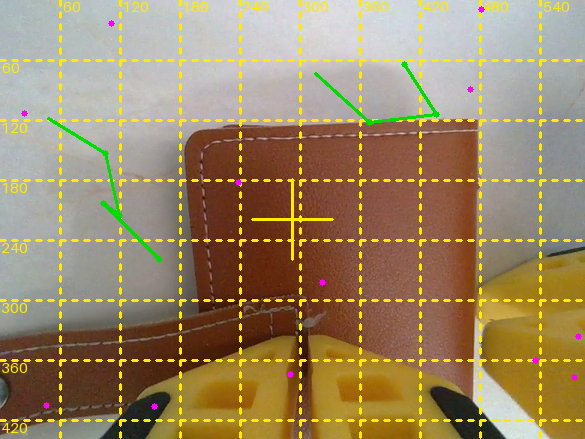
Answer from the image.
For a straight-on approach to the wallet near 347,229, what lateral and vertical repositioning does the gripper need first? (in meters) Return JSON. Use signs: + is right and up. {"right_m": 0.012, "up_m": 0.032}
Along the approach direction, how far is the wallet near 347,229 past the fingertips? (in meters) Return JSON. {"answer_m": 0.009}
